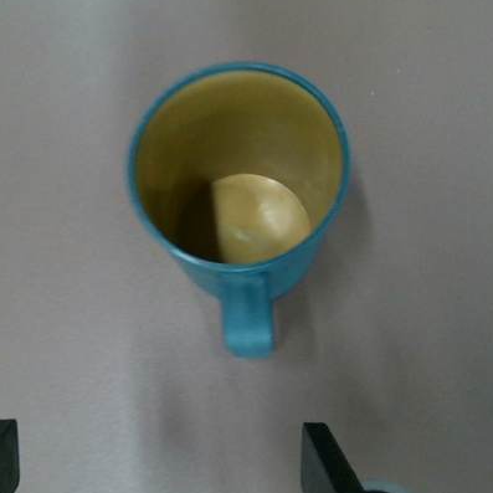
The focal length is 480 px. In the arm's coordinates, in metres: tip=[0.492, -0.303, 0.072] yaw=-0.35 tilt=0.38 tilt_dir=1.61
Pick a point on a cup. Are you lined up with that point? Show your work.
Cup: pixel (240, 205)
Going straight down, the gripper lands at: (195, 413)
Error right in the image ~ 0.026 m
Error up in the image ~ 0.106 m
Image right, in the arm's axes = (cos(yaw), sin(yaw)) = (cos(-0.35), sin(-0.35)) = (0.939, -0.343)
Image up, in the arm's axes = (-sin(yaw), cos(yaw)) = (0.343, 0.939)
Move = error right * image right + error up * image up = 0.026 * (0.939, -0.343) + 0.106 * (0.343, 0.939) = (0.061, 0.091) m
Goal = tip + move = (0.492, -0.303) + (0.061, 0.091) = (0.553, -0.212) m
Length of the move = sqrt(0.061**2 + 0.091**2) = 0.110 m
Lined up (within 0.02 m)? 0.110 >= 0.02, so no
